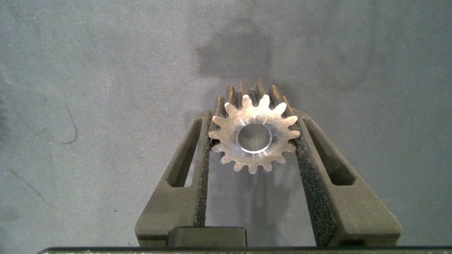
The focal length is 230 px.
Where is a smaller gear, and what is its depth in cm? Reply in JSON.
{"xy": [253, 134], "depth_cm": 10.6}
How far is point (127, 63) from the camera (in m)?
0.189
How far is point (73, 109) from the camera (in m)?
0.202
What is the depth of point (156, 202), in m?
0.071
